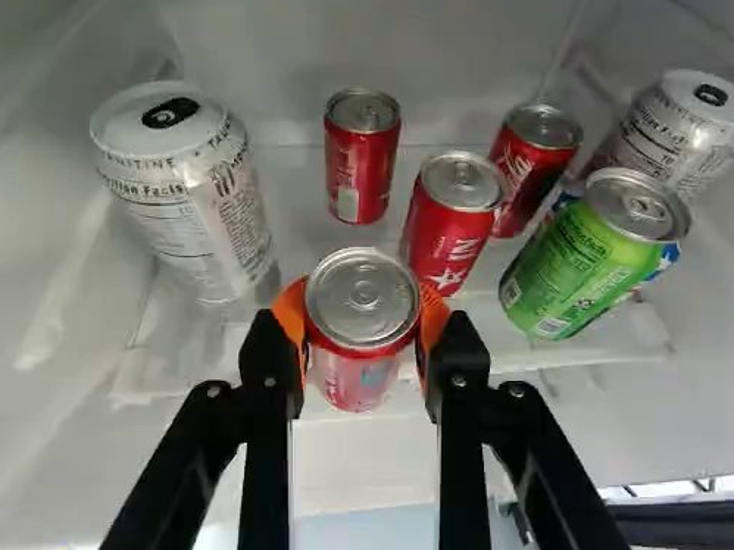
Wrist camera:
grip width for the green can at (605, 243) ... 5.3 cm
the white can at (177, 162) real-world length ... 12.2 cm
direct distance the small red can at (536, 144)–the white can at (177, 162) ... 22.4 cm
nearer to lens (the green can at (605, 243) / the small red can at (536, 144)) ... The green can
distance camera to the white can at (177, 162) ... 14.2 cm
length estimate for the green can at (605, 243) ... 12.4 cm
